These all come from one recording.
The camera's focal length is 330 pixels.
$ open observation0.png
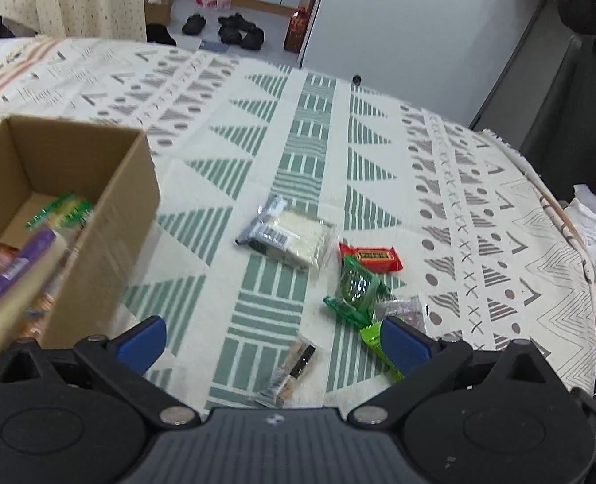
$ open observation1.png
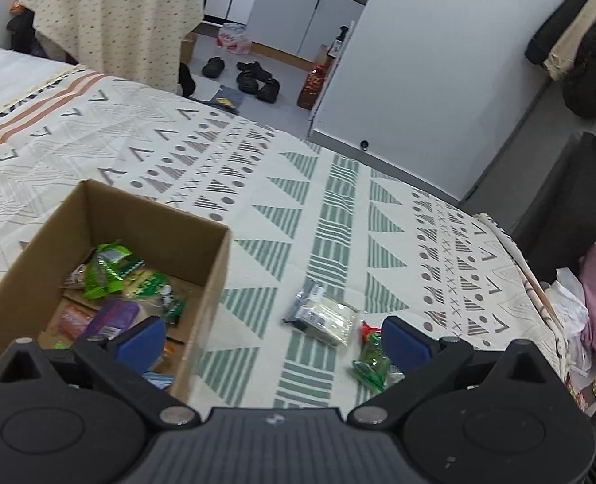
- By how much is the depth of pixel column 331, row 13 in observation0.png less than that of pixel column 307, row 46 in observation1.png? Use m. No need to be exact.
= 1.04
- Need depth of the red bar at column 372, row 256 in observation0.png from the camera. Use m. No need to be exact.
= 0.30
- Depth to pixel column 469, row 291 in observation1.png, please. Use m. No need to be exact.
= 0.49
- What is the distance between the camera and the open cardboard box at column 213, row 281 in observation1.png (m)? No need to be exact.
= 0.23
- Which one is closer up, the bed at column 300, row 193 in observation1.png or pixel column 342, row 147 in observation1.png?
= bed at column 300, row 193 in observation1.png
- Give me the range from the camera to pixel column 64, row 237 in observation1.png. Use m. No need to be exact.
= 0.23
